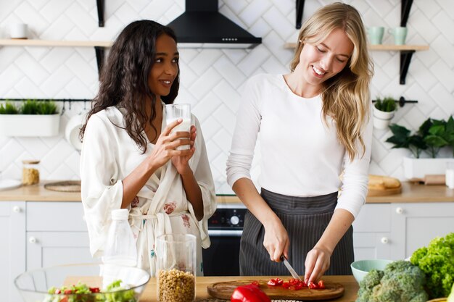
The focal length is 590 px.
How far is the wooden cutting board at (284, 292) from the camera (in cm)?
156.3
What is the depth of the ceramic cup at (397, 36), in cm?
355.5
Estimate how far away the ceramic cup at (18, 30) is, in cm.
343.2
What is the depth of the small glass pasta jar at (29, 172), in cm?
343.9
